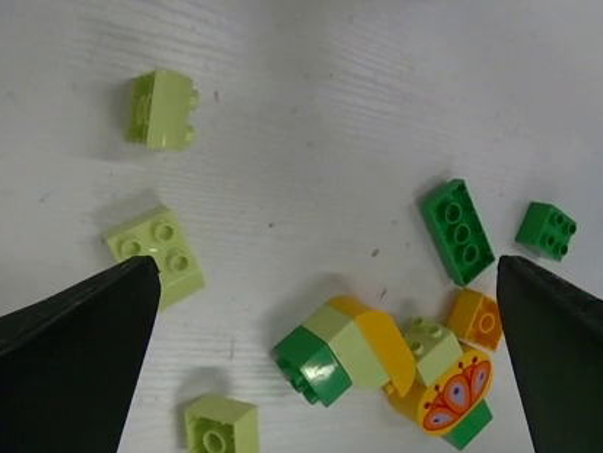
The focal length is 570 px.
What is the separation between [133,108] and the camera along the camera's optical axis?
0.267m

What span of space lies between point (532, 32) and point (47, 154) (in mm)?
310

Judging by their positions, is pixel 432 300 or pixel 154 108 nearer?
pixel 154 108

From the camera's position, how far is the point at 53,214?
0.264 meters

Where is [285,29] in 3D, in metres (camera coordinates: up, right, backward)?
(0.103, -0.008, -0.297)

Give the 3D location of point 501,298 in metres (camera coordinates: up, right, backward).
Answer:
(-0.019, 0.051, -0.144)

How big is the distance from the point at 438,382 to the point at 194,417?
14.3 centimetres

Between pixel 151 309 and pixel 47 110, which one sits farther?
pixel 47 110

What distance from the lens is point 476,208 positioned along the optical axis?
37.4 cm

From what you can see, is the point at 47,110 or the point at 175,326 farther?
the point at 175,326

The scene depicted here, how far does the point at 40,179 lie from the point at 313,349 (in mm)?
155

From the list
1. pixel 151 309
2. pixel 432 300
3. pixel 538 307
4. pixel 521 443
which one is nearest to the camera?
pixel 538 307

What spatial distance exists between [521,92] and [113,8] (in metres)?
0.263

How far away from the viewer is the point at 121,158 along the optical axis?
27.2 centimetres

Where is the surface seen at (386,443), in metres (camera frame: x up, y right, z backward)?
(-0.140, 0.055, -0.370)

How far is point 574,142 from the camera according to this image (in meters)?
0.408

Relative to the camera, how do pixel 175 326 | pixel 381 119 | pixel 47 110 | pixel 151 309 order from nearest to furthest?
pixel 151 309 → pixel 47 110 → pixel 175 326 → pixel 381 119

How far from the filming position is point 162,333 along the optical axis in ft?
0.965

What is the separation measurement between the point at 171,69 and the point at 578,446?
0.239 meters

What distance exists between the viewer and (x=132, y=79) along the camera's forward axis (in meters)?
0.269

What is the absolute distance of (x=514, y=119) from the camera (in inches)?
14.90

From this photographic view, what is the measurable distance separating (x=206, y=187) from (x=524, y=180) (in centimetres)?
22.8

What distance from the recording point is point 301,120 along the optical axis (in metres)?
0.309
